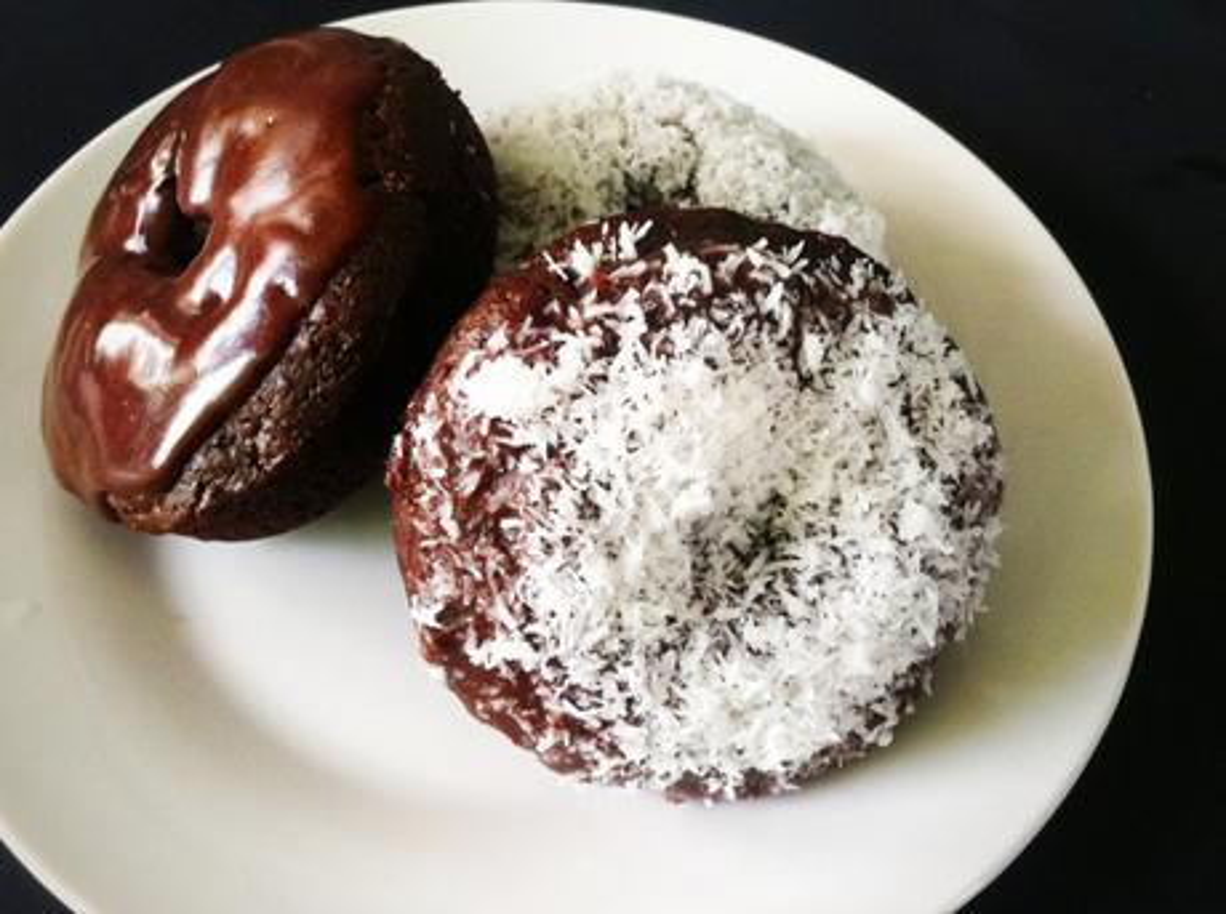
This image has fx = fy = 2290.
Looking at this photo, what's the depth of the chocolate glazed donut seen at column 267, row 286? 307 mm
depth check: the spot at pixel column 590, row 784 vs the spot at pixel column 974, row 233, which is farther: The spot at pixel column 974, row 233
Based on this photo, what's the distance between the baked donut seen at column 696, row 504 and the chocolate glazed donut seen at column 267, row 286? 67 mm
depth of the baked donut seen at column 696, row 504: 287 mm
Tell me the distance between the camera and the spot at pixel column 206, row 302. 312 mm
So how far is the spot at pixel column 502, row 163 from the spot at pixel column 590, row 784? 93 mm
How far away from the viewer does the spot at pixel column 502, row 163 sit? 339 mm
